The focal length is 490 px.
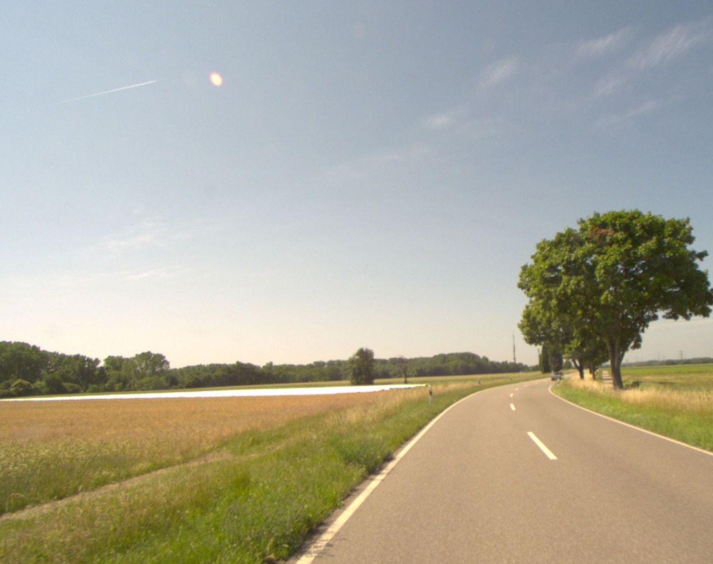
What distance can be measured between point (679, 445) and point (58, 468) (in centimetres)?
1358

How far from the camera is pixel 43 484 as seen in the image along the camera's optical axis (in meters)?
11.3

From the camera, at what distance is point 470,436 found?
12071 millimetres

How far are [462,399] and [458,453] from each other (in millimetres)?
19852

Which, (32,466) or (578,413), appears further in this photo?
(578,413)

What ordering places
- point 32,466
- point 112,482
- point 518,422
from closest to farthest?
point 32,466 → point 112,482 → point 518,422

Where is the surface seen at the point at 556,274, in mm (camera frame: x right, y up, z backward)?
(11075, 503, -26118)

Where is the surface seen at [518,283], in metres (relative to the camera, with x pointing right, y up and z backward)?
(9.80, 0.00, -28.66)

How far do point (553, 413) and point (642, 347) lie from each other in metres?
14.6

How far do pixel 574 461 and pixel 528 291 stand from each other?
2282 centimetres

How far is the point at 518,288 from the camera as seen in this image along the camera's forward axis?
28.9m

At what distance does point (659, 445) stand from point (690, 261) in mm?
21124

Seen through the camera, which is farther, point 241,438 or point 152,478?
point 241,438

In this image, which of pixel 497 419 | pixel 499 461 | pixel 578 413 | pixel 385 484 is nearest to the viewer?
pixel 385 484

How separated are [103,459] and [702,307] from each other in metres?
28.1

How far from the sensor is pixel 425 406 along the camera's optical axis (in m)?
21.5

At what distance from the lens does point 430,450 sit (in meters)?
10.2

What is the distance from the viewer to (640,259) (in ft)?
80.6

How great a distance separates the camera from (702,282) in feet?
73.1

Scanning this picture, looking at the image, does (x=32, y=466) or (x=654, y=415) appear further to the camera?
(x=654, y=415)

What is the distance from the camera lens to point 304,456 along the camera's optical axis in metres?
11.2

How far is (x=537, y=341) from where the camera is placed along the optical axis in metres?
52.2

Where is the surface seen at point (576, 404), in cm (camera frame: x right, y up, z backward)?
(1051, -567, -2148)
